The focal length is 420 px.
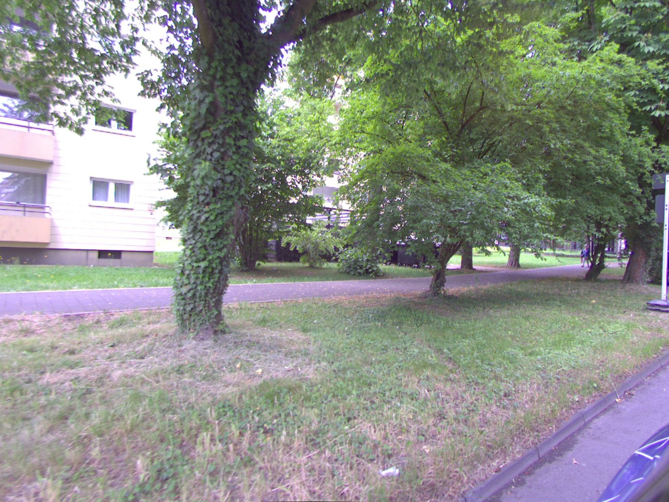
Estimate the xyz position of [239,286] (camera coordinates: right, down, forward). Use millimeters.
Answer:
(-2381, 845, 10280)

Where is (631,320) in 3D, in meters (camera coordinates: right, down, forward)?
(5.26, 1.19, 7.65)

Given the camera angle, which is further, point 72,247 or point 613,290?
point 72,247

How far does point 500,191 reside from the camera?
603 cm

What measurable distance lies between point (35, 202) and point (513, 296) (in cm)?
1608

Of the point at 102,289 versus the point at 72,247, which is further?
the point at 72,247

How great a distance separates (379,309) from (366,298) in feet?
6.01

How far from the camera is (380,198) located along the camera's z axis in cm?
720

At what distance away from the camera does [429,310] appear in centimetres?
799

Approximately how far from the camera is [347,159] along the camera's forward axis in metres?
9.03

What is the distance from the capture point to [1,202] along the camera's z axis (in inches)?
545

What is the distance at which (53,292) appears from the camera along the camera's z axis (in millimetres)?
7903

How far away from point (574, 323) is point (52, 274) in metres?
12.5

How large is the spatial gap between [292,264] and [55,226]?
9.31 metres

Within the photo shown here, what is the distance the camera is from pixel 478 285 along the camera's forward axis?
12980 mm

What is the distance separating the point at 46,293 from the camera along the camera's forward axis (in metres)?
7.80

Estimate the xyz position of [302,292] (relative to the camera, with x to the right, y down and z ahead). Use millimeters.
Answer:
(-770, 928, 9731)

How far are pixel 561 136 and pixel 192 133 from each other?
27.8ft

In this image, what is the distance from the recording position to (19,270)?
11520mm

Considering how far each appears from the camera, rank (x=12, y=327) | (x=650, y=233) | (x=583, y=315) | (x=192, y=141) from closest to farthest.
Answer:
(x=192, y=141) < (x=12, y=327) < (x=583, y=315) < (x=650, y=233)

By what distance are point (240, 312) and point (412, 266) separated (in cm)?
1487

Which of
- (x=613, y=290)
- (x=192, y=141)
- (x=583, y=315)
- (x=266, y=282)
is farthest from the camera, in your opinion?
(x=613, y=290)
